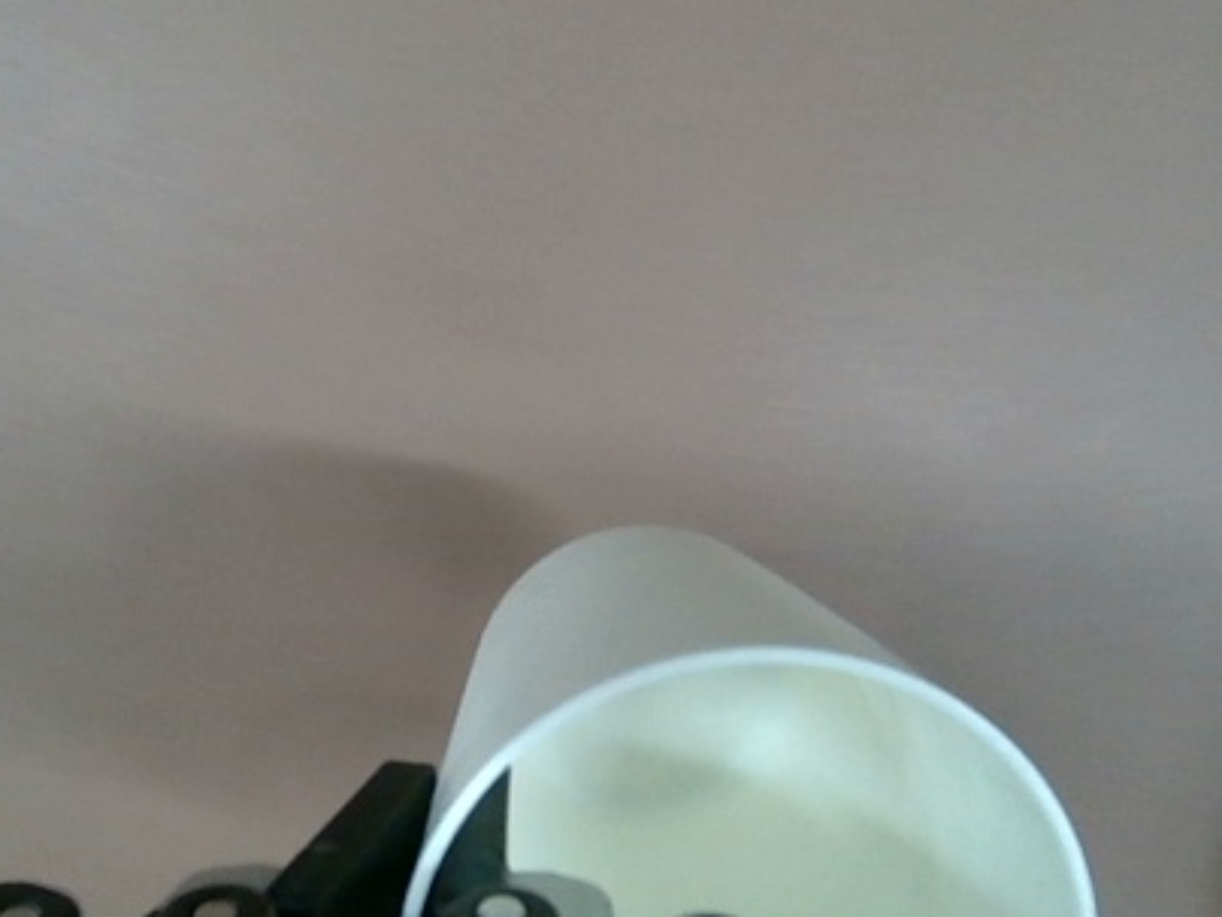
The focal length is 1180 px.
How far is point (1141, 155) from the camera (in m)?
0.262
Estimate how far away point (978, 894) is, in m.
0.145
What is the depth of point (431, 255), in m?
0.253
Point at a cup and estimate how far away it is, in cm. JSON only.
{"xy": [715, 752], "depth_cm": 20.2}
